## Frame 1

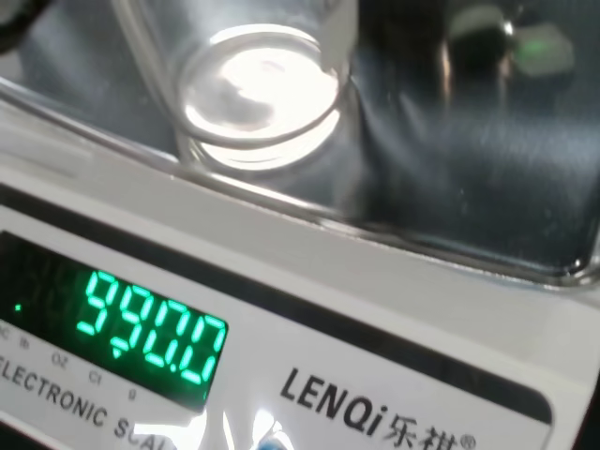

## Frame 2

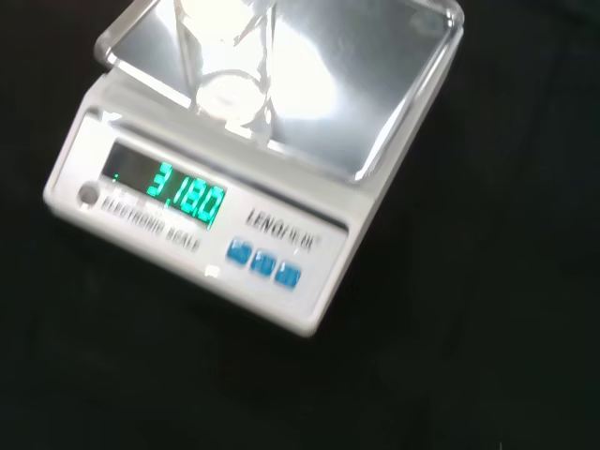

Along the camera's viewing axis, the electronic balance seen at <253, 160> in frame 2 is 33.8 cm out.
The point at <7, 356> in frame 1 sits 16.8 cm from the camera.
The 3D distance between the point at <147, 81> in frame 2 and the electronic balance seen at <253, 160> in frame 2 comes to 7.6 cm.
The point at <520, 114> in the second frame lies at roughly 44.0 cm from the camera.
